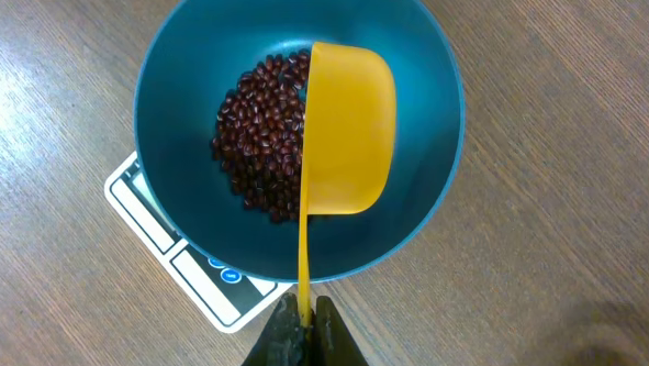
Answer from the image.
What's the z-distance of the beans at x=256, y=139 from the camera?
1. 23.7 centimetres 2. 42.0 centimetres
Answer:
1
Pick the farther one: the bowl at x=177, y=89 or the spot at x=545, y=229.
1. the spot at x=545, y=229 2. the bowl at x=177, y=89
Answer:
1
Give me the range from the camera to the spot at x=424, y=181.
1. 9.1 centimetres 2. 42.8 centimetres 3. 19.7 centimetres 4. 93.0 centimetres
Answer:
3
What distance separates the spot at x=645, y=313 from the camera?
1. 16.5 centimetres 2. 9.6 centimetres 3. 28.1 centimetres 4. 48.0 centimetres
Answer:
3
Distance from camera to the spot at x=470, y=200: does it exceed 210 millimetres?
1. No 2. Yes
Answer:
2
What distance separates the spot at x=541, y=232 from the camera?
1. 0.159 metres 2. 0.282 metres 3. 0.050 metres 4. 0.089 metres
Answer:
2
